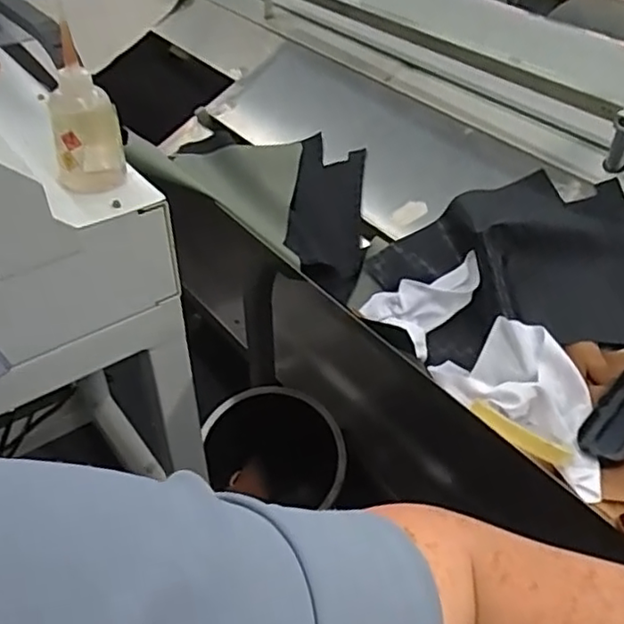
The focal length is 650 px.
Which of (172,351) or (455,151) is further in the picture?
(455,151)

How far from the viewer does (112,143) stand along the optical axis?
2.166 ft

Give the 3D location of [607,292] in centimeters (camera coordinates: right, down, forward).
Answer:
(36.7, -2.4, 79.3)

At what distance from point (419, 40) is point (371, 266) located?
387mm

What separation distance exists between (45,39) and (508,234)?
57.9 cm

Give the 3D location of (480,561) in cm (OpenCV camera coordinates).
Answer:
(7.0, 10.3, 26.6)

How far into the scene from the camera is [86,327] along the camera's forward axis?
0.69 meters

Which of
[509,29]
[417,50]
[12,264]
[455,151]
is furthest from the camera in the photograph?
[509,29]

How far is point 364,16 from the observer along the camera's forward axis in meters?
1.03

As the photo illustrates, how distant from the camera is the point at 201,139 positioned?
1.10 meters

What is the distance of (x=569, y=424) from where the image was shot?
26.59 inches

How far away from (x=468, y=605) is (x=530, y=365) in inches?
18.13

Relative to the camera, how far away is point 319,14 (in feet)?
3.58

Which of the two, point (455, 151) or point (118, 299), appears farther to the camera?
point (455, 151)

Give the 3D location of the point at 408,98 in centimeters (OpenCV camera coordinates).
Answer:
(15.4, -34.0, 102.5)

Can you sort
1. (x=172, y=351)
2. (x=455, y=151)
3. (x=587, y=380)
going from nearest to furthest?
(x=587, y=380) → (x=172, y=351) → (x=455, y=151)

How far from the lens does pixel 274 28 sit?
3.951ft

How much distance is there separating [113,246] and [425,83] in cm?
62.5

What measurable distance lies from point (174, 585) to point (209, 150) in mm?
977

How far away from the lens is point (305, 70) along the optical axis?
106.8cm

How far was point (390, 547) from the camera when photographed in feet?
0.80

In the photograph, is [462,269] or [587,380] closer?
[587,380]
